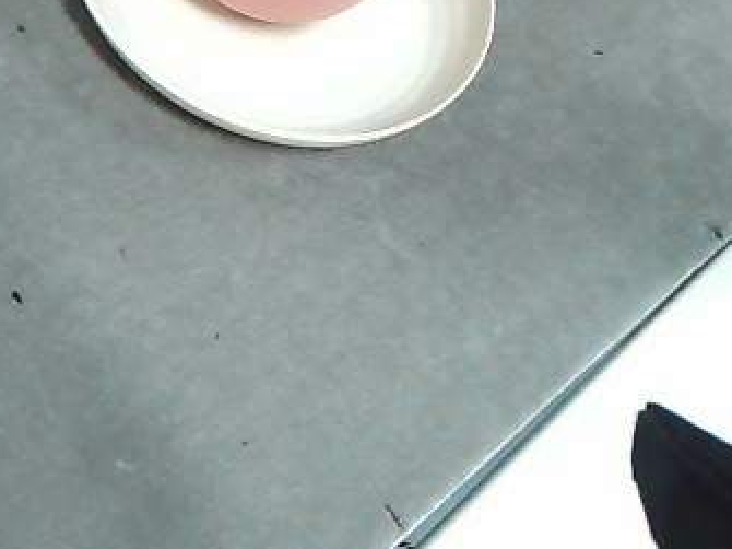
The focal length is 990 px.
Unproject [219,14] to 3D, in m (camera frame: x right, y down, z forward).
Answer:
(-0.065, -0.117, 0.433)

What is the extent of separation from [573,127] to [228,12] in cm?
17.5

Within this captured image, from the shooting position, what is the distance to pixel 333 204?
41.9cm

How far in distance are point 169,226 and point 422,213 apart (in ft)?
0.37

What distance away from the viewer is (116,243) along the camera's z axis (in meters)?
0.38

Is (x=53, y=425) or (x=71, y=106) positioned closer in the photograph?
(x=53, y=425)

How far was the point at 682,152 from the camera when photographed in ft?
1.65

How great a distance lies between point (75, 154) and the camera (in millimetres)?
385

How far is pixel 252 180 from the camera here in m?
0.41

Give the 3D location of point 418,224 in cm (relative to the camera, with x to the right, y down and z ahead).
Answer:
(2.2, -2.2, 43.0)

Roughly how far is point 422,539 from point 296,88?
0.19 metres

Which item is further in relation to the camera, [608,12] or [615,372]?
[608,12]

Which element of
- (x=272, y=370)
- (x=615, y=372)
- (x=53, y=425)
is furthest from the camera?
(x=615, y=372)

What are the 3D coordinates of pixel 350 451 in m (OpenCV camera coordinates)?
(-0.006, 0.065, 0.375)

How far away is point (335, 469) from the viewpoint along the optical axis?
0.37 metres

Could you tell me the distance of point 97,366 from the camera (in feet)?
1.16

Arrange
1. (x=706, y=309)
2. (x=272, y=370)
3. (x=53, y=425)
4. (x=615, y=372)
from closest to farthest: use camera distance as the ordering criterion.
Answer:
(x=53, y=425), (x=272, y=370), (x=615, y=372), (x=706, y=309)

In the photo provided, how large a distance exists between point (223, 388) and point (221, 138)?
110 mm

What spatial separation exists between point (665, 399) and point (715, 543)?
1.119 ft

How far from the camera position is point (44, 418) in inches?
13.39

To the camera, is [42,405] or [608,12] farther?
[608,12]

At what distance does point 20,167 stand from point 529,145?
23.2 centimetres

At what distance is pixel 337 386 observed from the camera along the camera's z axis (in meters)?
0.38
